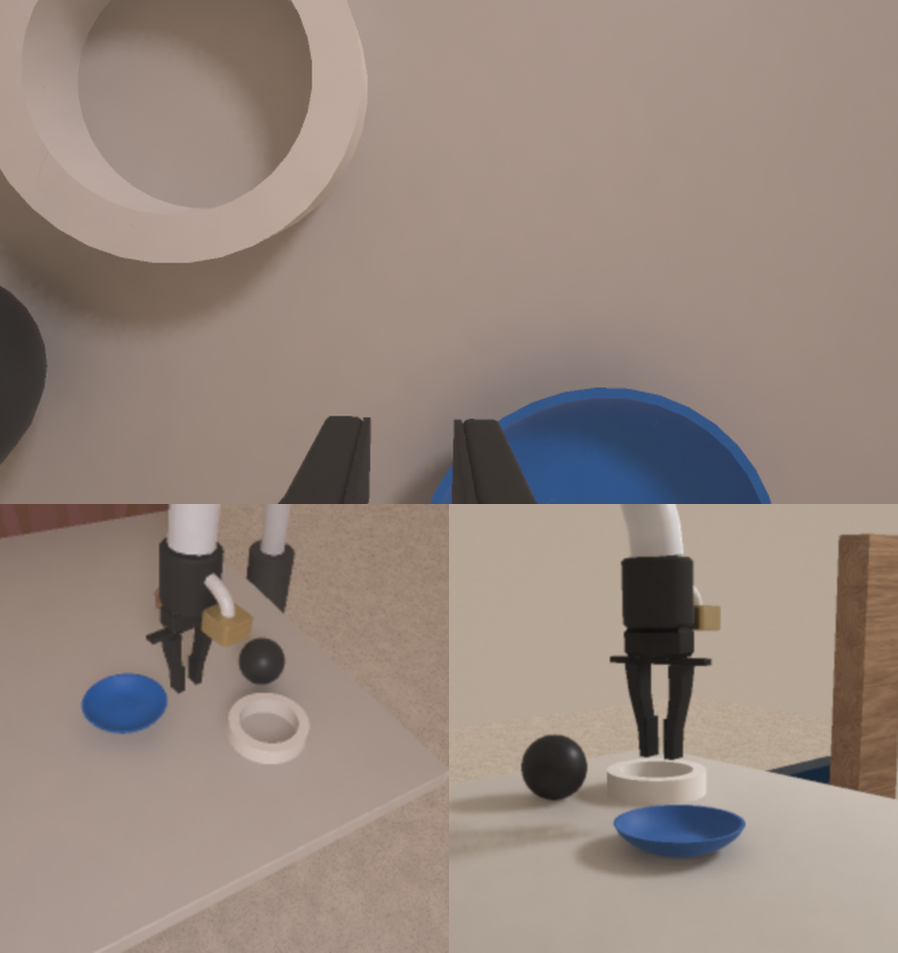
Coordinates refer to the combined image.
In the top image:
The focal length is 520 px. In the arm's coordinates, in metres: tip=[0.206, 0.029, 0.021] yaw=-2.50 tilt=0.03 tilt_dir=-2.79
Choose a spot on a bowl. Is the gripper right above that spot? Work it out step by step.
Bowl: at (628, 483)
Going straight down, the gripper lands at: (408, 357)
Gap right in the image ≈ 0.073 m
Gap up in the image ≈ -0.039 m
Image right, in the arm's axes = (cos(yaw), sin(yaw)) = (cos(-2.50), sin(-2.50)) = (-0.801, -0.598)
Image up, in the arm's axes = (-sin(yaw), cos(yaw)) = (0.598, -0.801)
Move = gap right · image right + gap up · image up = 0.073 · (-0.801, -0.598) + (-0.039) · (0.598, -0.801) = (-0.082, -0.012) m
Goal = tip + move = (0.206, 0.029) + (-0.082, -0.012) = (0.124, 0.017) m
Length of the move = √((-0.082)² + (-0.012)²) = 0.083 m
Lined up (within 0.02 m)? 0.083 ≥ 0.02, so no
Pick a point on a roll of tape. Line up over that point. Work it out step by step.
Roll of tape: at (58, 18)
Going straight down, the gripper lands at: (408, 357)
Gap right in the image ≈ -0.100 m
Gap up in the image ≈ 0.101 m
Image right, in the arm's axes = (cos(yaw), sin(yaw)) = (cos(-2.50), sin(-2.50)) = (-0.801, -0.598)
Image up, in the arm's axes = (-sin(yaw), cos(yaw)) = (0.598, -0.801)
Move = gap right · image right + gap up · image up = -0.100 · (-0.801, -0.598) + 0.101 · (0.598, -0.801) = (0.140, -0.021) m
Goal = tip + move = (0.206, 0.029) + (0.140, -0.021) = (0.346, 0.008) m
Length of the move = √(0.140² + (-0.021)²) = 0.142 m
Lined up before moving (within 0.02 m)? 0.142 ≥ 0.02, so no
